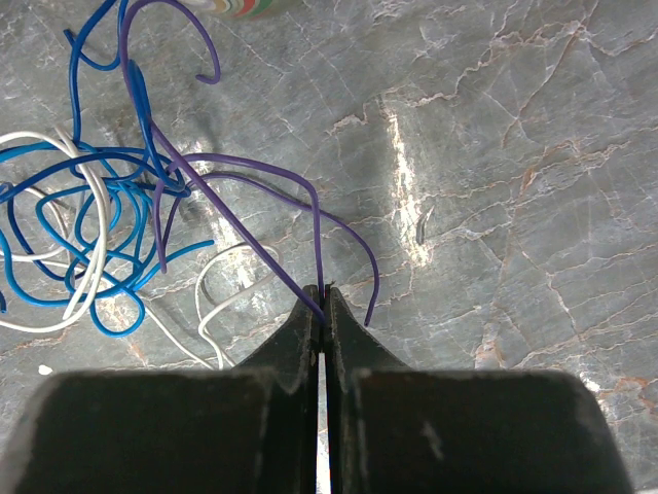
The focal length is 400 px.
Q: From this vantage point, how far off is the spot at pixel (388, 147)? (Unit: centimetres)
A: Close to 15.8 centimetres.
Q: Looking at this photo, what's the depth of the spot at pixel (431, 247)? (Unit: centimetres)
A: Somewhere near 17.2 centimetres.
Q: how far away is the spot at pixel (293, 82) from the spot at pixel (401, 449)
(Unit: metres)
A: Around 0.140 metres, point to point.
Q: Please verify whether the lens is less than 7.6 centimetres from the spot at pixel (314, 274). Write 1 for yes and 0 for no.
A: 0
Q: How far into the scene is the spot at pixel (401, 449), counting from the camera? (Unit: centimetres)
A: Around 3.9 centimetres.
